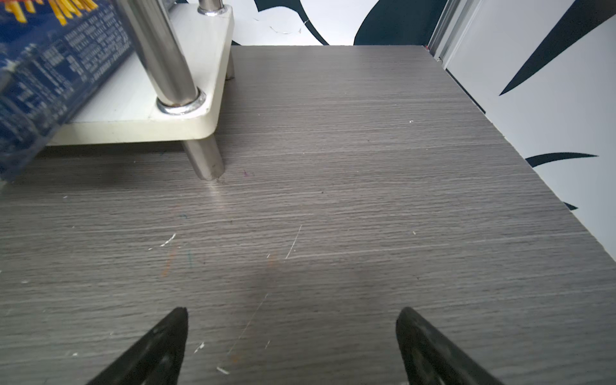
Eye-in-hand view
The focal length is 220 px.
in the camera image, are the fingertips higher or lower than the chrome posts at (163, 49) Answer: lower
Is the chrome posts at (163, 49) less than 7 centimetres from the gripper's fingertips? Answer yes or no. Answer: no
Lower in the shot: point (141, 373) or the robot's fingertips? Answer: point (141, 373)
